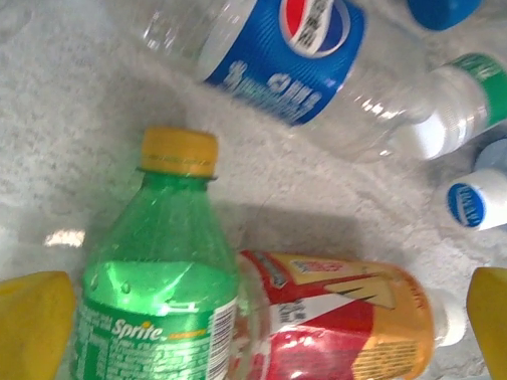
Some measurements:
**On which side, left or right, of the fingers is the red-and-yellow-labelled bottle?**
Right.

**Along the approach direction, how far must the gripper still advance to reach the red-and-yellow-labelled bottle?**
4.3 cm.

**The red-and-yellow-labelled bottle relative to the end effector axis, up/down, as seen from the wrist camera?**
Down 6.3 cm.

